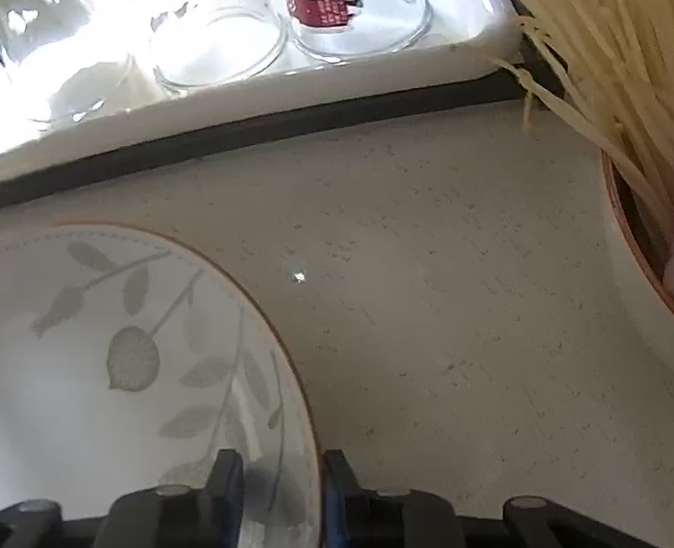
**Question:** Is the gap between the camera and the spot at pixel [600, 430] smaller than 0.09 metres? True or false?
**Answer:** False.

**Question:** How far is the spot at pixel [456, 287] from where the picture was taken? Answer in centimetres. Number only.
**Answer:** 20

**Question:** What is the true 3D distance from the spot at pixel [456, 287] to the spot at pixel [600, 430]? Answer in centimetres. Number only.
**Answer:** 7

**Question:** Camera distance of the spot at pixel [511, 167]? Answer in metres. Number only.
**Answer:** 0.22

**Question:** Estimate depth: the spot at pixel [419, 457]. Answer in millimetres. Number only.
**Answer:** 175

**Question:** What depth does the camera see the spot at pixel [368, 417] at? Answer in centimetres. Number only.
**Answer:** 18

